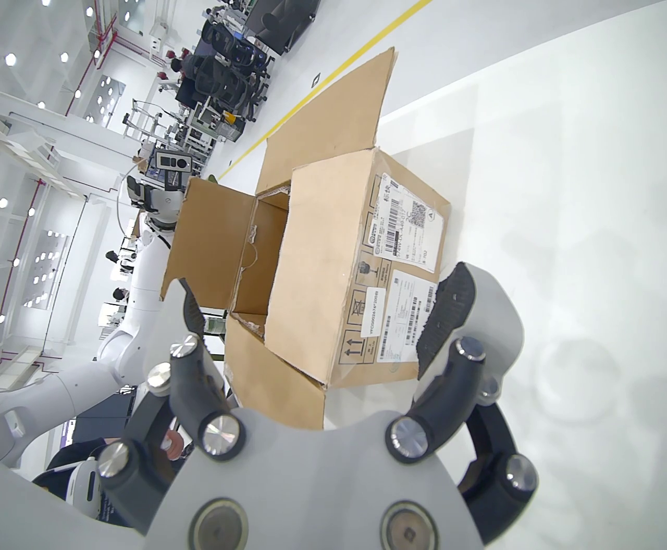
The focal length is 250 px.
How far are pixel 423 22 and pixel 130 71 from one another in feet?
23.55

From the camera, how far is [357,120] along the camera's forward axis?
0.26 m

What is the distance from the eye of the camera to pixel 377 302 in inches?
9.77

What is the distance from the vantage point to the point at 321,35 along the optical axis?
97.41 inches

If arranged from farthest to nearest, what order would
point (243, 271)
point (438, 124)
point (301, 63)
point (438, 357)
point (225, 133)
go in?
point (225, 133), point (301, 63), point (243, 271), point (438, 124), point (438, 357)

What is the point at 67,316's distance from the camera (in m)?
4.76

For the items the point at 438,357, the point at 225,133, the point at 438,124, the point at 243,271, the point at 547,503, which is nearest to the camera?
the point at 438,357

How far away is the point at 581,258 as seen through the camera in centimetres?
21.0

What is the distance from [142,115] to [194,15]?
2273 millimetres

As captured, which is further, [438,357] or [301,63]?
[301,63]

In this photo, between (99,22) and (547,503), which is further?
(99,22)

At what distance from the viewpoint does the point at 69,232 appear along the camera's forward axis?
198.36 inches

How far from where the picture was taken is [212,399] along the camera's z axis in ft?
0.21

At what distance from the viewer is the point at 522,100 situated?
0.907ft

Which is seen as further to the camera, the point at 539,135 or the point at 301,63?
the point at 301,63

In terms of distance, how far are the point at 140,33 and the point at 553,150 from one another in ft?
27.47

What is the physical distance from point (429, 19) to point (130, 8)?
7.35m

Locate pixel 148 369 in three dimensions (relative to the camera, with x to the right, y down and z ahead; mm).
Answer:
(-58, 36, 81)

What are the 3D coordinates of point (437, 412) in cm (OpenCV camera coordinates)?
(3.0, 3.9, 6.1)

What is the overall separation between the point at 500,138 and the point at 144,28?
8.28m

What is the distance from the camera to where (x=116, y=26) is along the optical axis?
16.570ft

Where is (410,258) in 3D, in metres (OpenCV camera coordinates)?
(0.097, -0.004, 0.274)

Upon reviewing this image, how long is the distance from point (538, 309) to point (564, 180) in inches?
5.25
